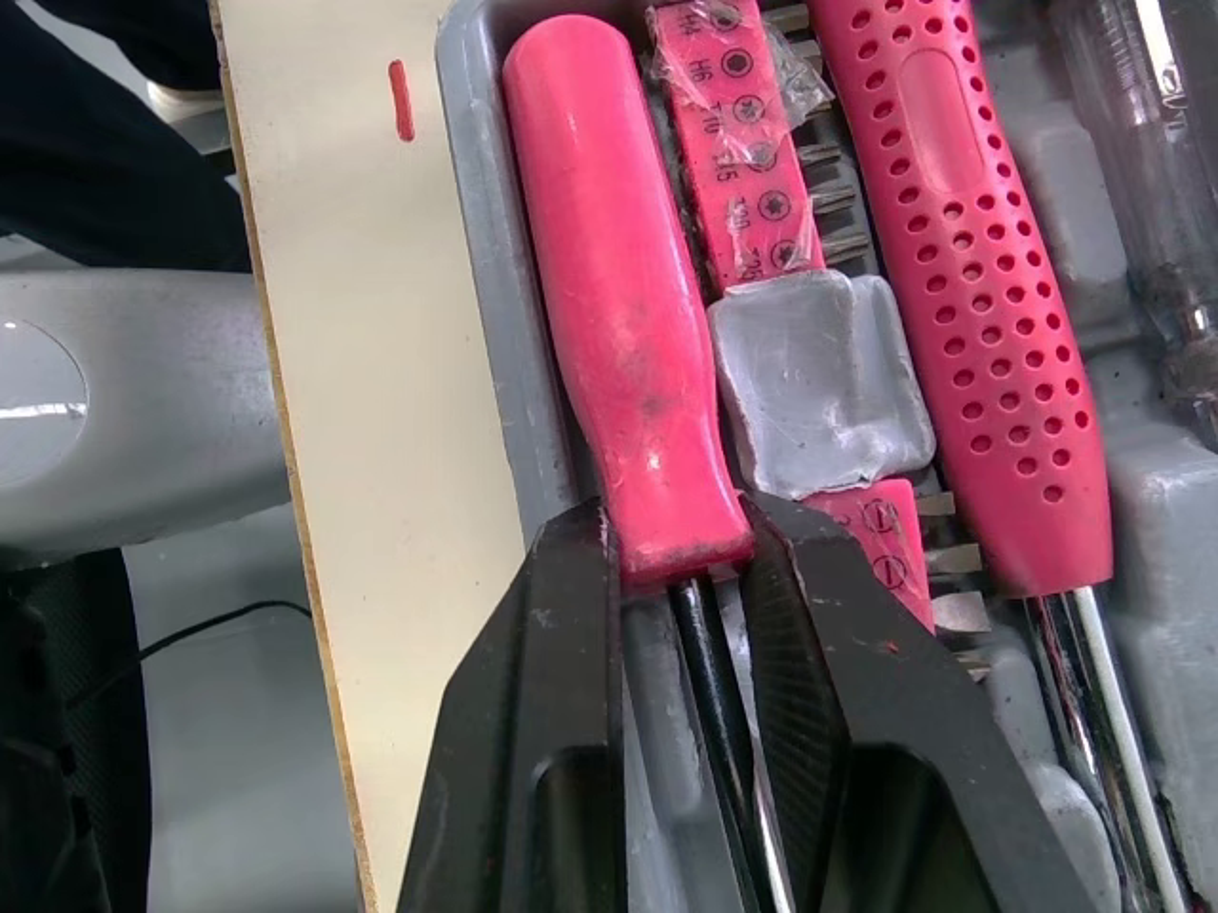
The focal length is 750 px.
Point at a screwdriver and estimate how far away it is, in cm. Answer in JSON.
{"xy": [963, 286], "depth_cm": 10.1}
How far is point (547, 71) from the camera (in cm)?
10.4
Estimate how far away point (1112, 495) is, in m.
0.100
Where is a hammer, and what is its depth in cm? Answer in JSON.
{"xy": [621, 324], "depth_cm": 9.4}
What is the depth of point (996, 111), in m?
0.106
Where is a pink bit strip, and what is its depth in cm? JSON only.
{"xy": [733, 141], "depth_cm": 10.4}
